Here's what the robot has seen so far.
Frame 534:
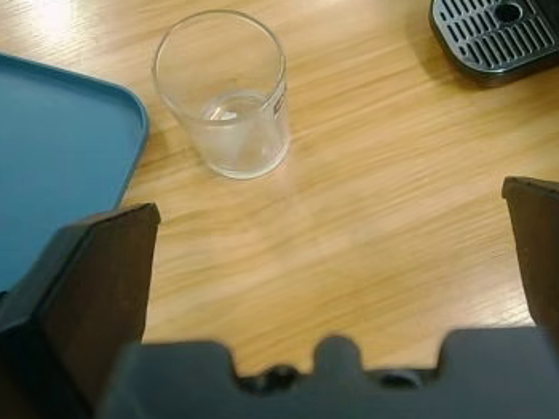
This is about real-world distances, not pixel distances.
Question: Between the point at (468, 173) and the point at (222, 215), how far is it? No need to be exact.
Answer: 17 cm

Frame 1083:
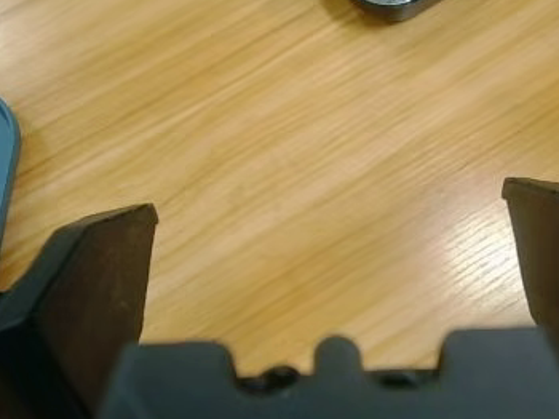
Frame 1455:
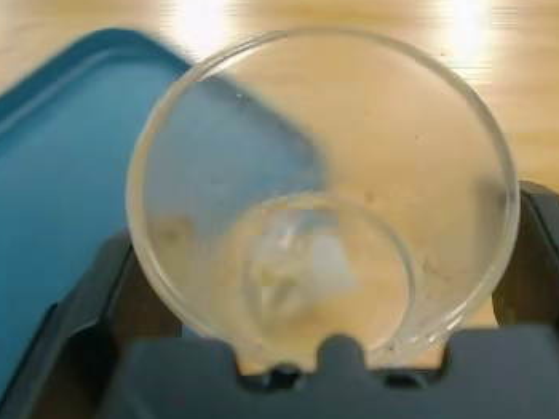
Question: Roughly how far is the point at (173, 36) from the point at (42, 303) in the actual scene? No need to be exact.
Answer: 17 cm

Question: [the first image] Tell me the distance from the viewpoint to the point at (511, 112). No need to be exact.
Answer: 34 cm

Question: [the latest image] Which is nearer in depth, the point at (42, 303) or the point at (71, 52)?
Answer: The point at (42, 303)

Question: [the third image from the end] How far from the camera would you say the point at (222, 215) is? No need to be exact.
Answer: 33 cm

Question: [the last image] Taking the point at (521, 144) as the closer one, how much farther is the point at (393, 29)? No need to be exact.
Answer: 4 cm

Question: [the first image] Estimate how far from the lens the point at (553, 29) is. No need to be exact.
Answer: 32 cm

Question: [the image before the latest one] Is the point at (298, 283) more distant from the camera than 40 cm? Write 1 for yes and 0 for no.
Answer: 0

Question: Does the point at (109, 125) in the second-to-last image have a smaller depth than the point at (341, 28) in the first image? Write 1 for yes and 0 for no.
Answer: 1

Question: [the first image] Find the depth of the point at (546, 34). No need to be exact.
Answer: 32 cm

